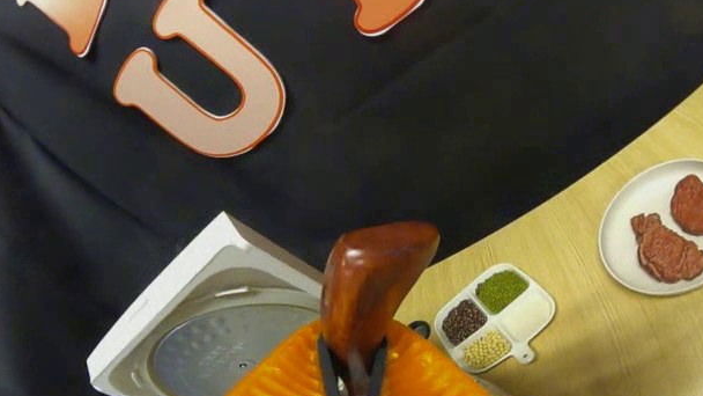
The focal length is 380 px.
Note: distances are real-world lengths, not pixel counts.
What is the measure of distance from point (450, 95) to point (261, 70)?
0.303 metres

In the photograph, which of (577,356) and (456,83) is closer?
(577,356)

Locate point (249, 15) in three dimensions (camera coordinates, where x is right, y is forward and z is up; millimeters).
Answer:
(-157, 481, 308)

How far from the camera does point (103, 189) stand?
0.755 m

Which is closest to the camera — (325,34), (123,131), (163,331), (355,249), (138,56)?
(355,249)

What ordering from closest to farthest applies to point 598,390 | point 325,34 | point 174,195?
point 598,390, point 325,34, point 174,195

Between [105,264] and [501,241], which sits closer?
[501,241]

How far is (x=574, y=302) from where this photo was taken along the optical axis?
0.409 meters

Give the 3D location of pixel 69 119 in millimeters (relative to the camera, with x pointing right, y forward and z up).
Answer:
(-651, 652, 178)

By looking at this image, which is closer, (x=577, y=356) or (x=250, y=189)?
(x=577, y=356)

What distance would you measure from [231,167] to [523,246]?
55.2cm

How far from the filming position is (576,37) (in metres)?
0.442

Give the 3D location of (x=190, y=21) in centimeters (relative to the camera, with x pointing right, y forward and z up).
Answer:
(-26.2, 48.9, 31.3)

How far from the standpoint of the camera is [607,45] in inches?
17.28

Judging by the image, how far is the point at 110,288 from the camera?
655 mm

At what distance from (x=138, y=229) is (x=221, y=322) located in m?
0.707

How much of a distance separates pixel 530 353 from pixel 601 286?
0.439ft

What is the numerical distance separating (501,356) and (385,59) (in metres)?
0.491

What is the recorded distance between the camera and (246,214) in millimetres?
775

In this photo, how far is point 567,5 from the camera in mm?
410

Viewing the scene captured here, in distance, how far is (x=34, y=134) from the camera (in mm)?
667

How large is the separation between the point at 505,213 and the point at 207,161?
600 mm

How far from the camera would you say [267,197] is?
0.732 m
